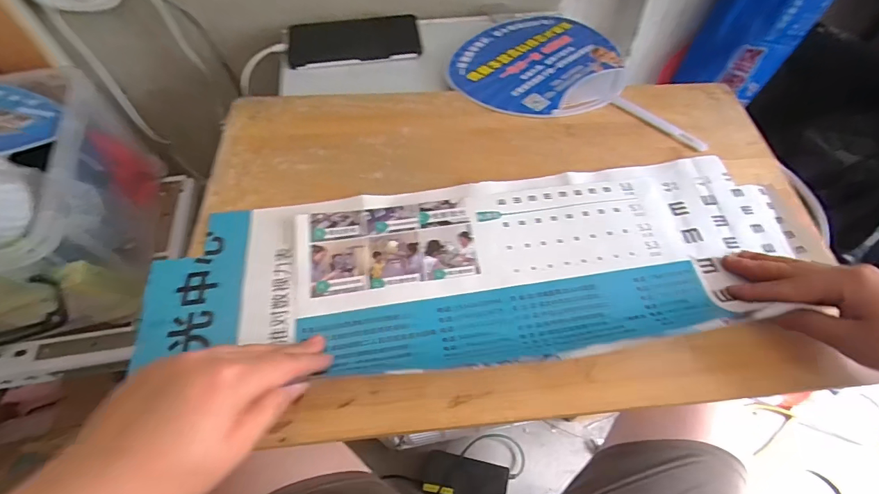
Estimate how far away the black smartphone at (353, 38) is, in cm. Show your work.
Edge pixels: (287, 48), (419, 34)
True size across the view ≈ 17.1 cm
Apparent size = √((419 - 287)² + (48 - 34)²) = 133 px
Focal length ≈ 420 px
Depth = focal length · true size / apparent size = 420 · 17.1 / 133 = 54.0 cm
